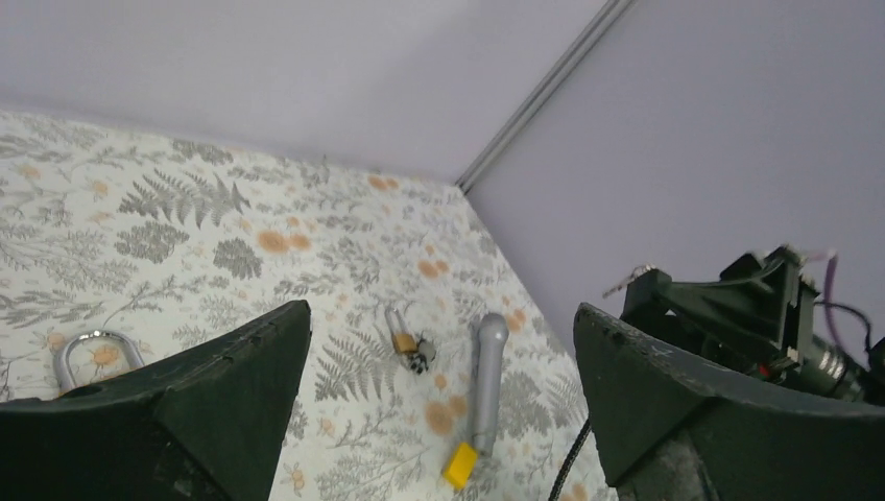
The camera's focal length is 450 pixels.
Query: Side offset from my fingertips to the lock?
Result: 11.0 in left.
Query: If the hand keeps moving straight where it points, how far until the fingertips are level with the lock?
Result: 4.3 in.
